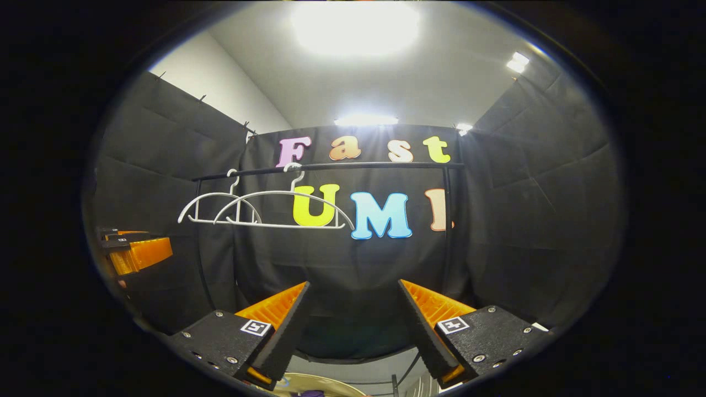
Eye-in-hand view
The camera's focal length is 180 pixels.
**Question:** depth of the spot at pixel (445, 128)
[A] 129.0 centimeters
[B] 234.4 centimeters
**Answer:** [A] 129.0 centimeters

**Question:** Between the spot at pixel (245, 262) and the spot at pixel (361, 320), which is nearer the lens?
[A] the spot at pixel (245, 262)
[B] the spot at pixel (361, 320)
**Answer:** [B] the spot at pixel (361, 320)

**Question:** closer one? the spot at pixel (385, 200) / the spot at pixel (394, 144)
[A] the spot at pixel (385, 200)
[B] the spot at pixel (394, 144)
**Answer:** [A] the spot at pixel (385, 200)

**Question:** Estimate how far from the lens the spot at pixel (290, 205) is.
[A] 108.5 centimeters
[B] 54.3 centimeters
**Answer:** [A] 108.5 centimeters

